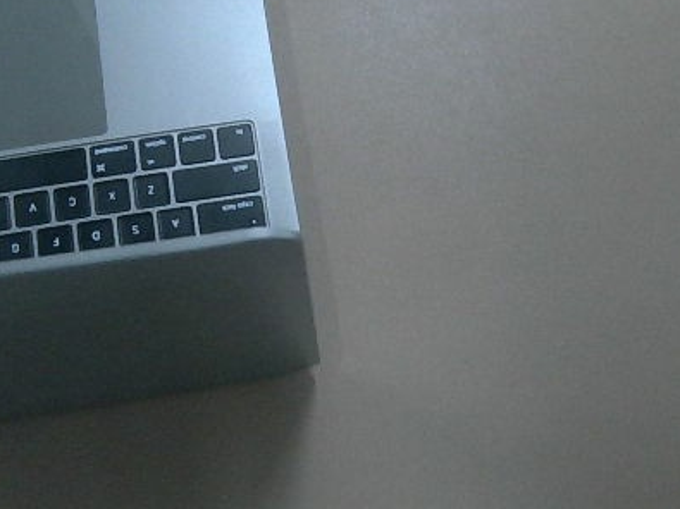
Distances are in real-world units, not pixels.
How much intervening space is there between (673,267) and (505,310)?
83mm

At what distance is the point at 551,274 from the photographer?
1.246 feet

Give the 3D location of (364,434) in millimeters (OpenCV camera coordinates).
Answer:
(11, 82, 360)

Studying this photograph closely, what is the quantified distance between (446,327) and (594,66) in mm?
154

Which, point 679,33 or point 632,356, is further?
point 679,33

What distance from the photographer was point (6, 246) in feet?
1.213

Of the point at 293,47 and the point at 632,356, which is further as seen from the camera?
the point at 293,47

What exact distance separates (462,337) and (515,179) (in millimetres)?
83

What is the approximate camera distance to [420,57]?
1.335 feet

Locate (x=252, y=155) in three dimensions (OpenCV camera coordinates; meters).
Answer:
(-0.042, -0.048, 0.384)

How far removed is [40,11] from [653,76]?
1.018 ft

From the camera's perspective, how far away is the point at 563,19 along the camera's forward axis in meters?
0.413

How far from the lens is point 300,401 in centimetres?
36.4

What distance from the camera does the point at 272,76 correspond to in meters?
0.394

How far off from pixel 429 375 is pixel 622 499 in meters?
0.100

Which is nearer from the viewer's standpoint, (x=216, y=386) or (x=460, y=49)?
(x=216, y=386)

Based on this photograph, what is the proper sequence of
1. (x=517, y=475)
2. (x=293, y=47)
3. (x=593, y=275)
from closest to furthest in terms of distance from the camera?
(x=517, y=475) → (x=593, y=275) → (x=293, y=47)

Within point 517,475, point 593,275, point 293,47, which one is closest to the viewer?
point 517,475

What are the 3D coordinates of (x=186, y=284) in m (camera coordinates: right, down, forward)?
(-0.035, 0.007, 0.181)

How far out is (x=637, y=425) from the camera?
363 millimetres

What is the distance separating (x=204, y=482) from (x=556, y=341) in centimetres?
17.4

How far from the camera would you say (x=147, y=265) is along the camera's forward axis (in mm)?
162

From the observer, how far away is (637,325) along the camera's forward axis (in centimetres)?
37.4
